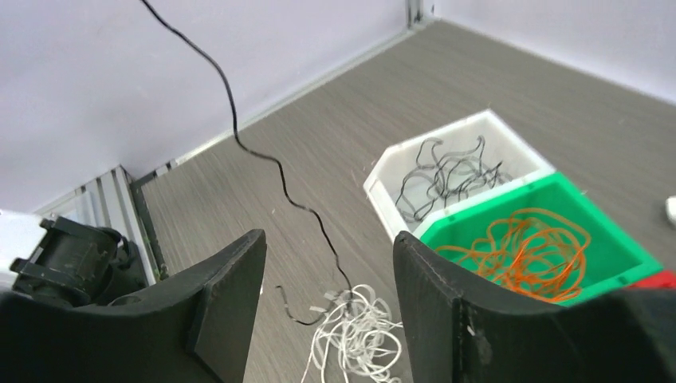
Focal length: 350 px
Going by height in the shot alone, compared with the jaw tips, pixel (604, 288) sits lower.
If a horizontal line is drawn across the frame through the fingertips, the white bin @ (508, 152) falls above it.
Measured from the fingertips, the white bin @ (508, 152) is 33.6 cm away.
